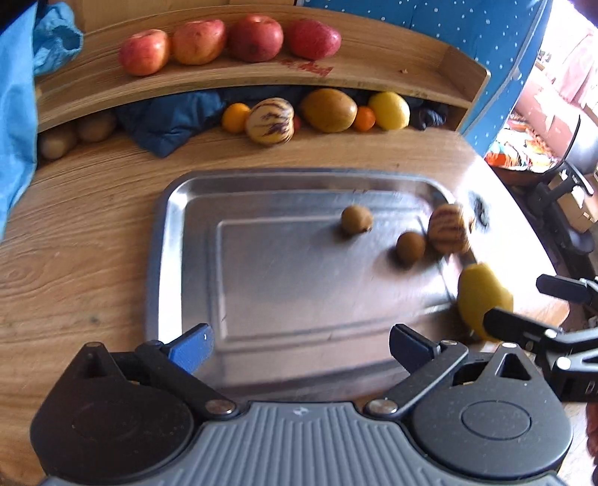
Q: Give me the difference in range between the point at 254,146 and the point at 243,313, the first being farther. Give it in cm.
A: 9cm
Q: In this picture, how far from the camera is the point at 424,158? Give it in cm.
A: 34cm
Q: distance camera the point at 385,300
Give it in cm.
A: 22cm
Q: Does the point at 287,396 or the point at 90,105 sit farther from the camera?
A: the point at 90,105
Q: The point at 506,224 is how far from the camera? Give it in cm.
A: 30cm
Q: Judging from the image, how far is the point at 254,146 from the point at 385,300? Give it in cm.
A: 21cm
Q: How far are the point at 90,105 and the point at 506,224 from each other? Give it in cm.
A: 54cm
